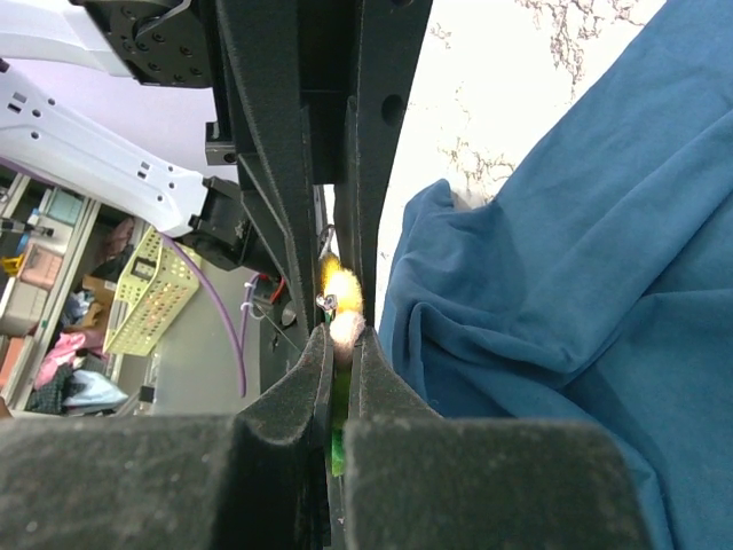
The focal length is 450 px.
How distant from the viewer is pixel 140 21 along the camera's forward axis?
216mm

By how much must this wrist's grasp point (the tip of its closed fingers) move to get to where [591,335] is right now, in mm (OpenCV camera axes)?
(119, 9, 78)

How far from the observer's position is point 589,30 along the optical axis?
33.7cm

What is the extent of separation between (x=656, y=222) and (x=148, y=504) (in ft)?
0.85

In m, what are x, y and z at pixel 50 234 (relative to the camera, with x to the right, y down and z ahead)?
(-1.624, -0.224, 2.257)

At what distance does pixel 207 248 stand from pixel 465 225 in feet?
1.00

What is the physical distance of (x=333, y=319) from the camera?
0.14m

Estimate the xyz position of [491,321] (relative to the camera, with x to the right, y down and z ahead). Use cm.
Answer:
(7.4, 2.6, 27.1)

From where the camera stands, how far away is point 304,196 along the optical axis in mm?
141

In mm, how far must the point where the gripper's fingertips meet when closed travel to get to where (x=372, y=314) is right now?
15

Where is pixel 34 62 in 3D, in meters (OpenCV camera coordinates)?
(-0.472, -0.304, 0.625)

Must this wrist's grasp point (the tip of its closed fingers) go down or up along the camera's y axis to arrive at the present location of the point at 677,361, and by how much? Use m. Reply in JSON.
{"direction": "down", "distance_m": 0.022}

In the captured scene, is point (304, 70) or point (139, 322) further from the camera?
point (139, 322)

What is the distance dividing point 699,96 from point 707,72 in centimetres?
1.5

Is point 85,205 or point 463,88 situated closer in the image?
point 463,88

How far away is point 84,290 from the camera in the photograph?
2245mm

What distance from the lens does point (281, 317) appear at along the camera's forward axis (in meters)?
0.55

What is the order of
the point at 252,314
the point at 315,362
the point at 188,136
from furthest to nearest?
the point at 188,136 > the point at 252,314 > the point at 315,362

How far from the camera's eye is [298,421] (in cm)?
7.4

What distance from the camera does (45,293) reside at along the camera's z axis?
6.892ft

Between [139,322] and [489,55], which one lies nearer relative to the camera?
[489,55]

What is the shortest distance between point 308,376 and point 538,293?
0.19 meters

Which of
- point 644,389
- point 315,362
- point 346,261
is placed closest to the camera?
point 315,362

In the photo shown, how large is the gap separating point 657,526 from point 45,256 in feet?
8.67

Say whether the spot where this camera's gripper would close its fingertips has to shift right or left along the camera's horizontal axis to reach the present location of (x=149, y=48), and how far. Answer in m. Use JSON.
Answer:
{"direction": "left", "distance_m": 0.106}

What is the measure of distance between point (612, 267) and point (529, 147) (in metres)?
0.15

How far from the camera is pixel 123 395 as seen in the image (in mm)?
1875
